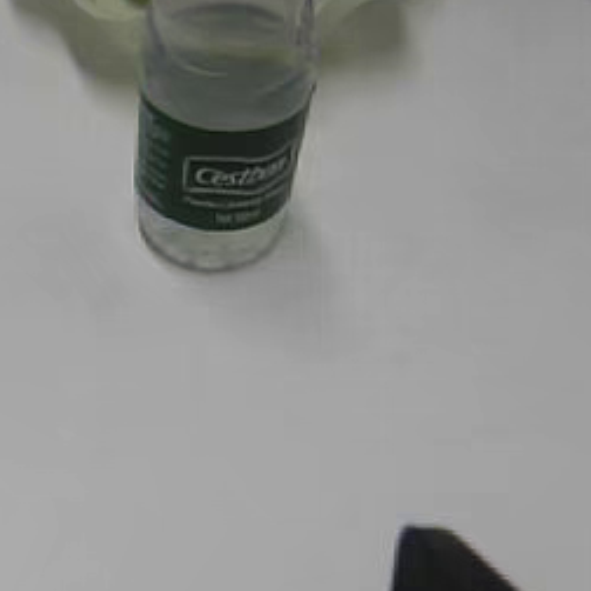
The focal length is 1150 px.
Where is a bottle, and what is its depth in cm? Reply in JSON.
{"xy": [231, 55], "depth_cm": 37.6}
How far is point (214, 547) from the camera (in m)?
0.378
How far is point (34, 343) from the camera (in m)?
0.427
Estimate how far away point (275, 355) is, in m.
0.428
